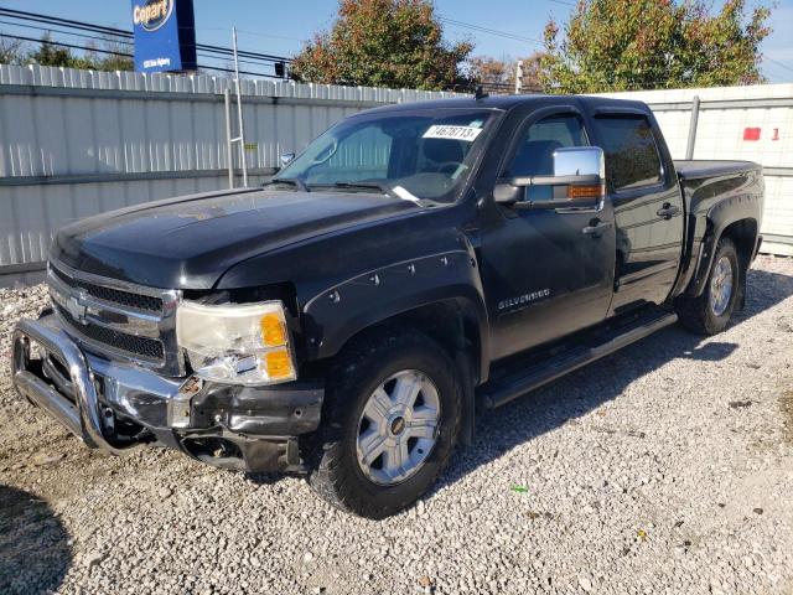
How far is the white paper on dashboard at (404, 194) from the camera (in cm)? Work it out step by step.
Opposite edges: (394, 187), (417, 202)
True span ≈ 14.5 cm
Span in pixels = √((417 - 394)² + (202 - 187)²) = 27 px
Focal length ≈ 670 px
Depth = focal length × true span / span in pixels = 670 × 14.5 / 27 = 359.8 cm
